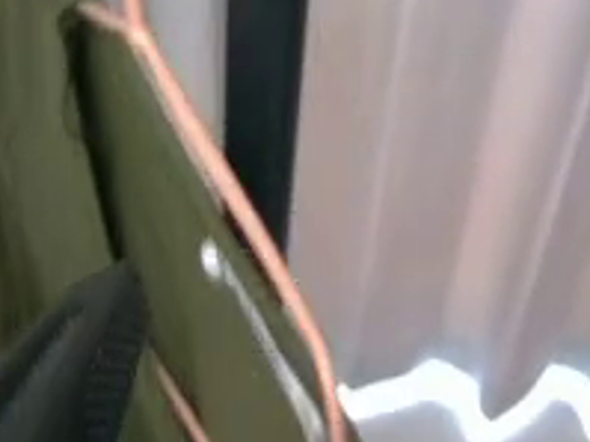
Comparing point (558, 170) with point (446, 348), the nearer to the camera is point (558, 170).
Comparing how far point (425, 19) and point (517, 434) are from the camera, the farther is point (517, 434).
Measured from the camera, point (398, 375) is 5.0 feet away.
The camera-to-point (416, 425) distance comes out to 4.8 feet.
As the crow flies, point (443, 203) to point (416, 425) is 1.3 feet.
